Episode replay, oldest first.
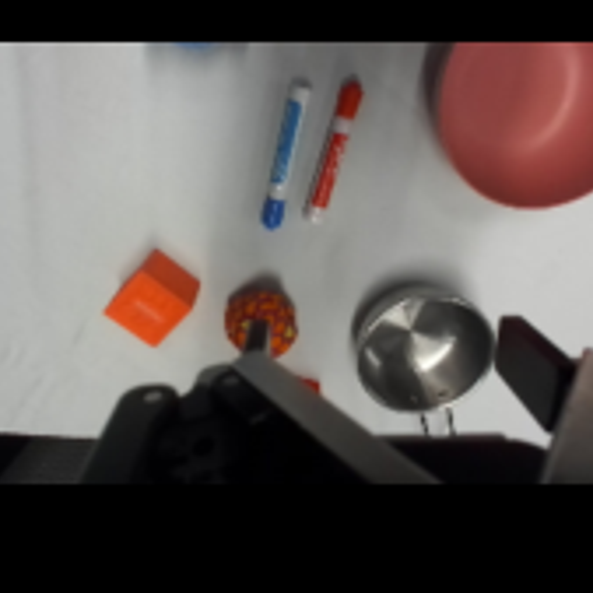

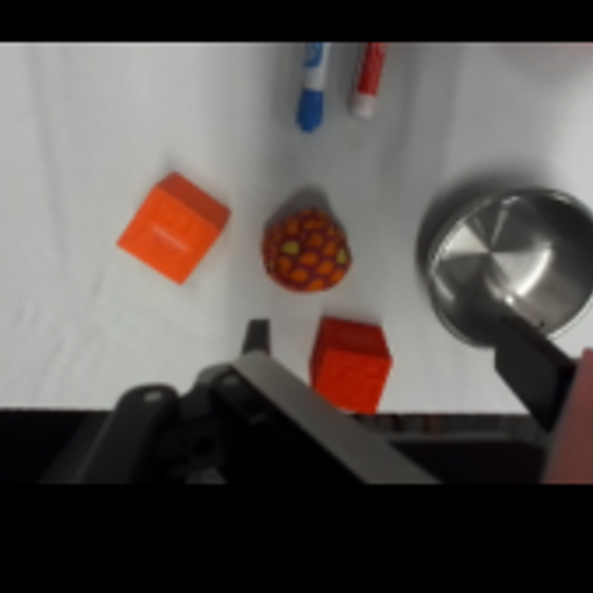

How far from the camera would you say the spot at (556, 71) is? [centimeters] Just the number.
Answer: 30.5
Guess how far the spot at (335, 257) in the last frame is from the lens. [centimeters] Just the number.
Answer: 31.9
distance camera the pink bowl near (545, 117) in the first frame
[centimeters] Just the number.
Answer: 36.5
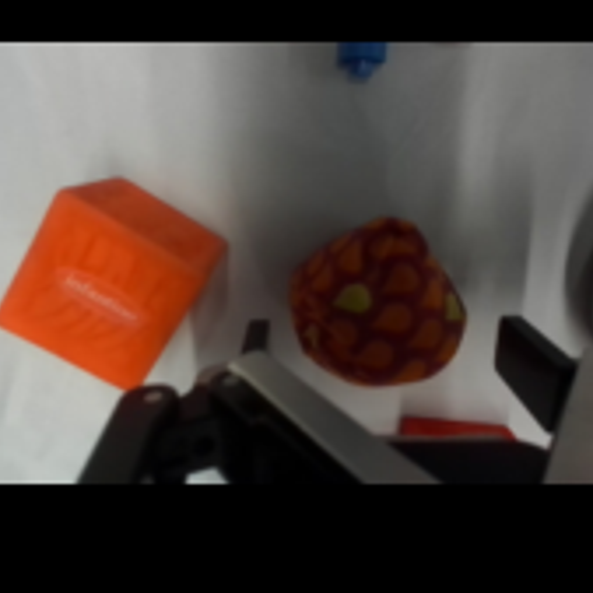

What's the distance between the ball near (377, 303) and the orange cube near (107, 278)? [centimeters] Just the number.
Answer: 9.3
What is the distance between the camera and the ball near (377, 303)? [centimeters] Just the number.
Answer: 15.2
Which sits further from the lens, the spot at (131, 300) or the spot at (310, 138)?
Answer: spot at (310, 138)
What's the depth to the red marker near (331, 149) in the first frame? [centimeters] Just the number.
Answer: 35.6
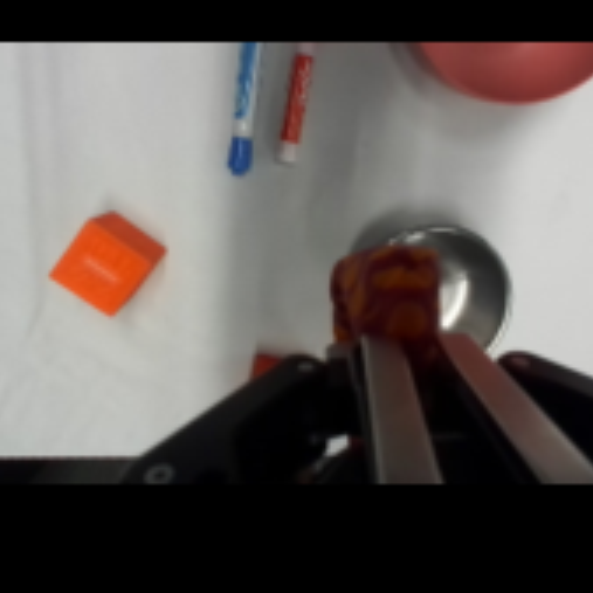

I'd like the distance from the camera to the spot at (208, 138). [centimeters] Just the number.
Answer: 34.5
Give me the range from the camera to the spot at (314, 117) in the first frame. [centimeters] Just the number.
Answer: 35.8
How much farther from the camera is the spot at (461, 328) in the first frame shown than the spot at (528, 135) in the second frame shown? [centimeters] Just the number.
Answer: 11.3
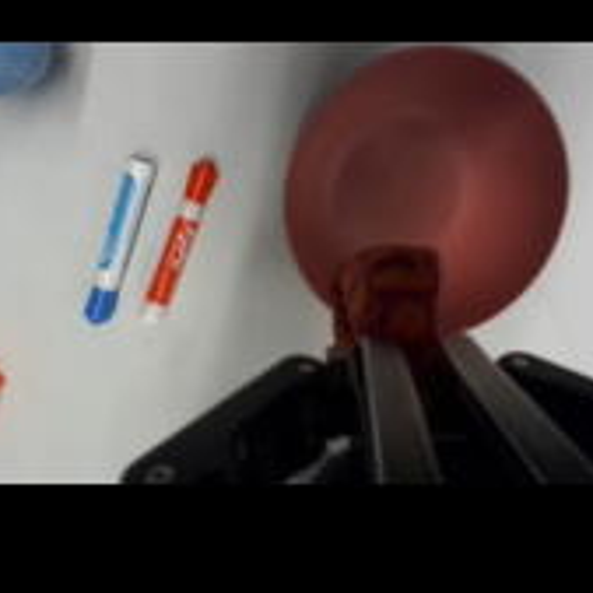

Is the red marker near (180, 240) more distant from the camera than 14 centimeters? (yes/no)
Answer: Yes
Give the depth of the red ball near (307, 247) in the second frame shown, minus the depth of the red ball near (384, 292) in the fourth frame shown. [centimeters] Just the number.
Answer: 19.1
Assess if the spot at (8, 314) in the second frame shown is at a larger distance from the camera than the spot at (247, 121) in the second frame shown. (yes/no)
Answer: Yes
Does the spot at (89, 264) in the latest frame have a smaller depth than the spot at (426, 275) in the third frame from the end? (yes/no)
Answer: No
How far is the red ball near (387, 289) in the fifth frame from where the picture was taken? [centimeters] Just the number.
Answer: 12.3
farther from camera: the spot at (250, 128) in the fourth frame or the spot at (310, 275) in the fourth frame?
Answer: spot at (310, 275) in the fourth frame
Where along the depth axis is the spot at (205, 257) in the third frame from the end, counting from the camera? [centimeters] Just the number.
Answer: 15.8
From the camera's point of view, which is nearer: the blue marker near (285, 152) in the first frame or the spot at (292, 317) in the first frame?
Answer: blue marker near (285, 152) in the first frame
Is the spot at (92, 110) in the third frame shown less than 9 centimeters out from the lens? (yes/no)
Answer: No
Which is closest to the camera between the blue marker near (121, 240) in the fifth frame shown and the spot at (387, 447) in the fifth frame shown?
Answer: spot at (387, 447) in the fifth frame shown
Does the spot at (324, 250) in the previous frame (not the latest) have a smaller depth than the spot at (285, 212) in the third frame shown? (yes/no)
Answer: No
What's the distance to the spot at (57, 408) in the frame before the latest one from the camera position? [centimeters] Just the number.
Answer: 40.7
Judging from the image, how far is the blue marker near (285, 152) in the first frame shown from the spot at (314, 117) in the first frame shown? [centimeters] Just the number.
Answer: 4.0
